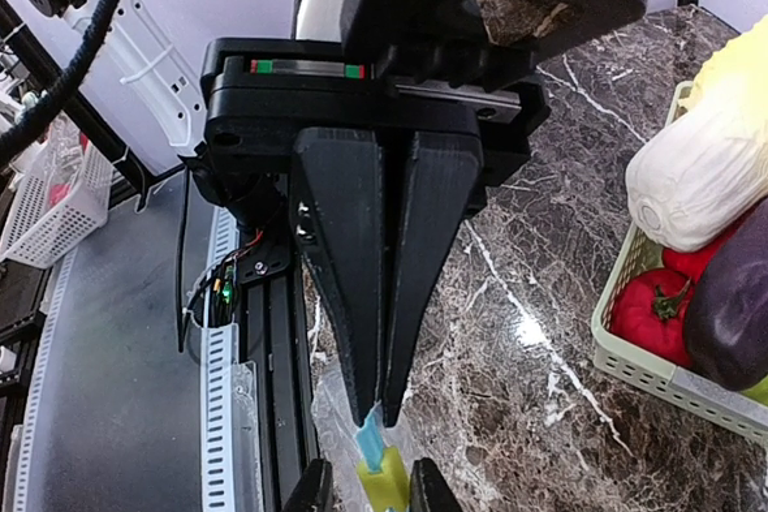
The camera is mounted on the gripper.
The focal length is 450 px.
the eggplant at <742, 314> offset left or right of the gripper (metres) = 0.197 right
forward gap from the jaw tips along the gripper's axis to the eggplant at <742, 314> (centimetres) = 8.5
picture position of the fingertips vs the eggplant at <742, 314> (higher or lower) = lower
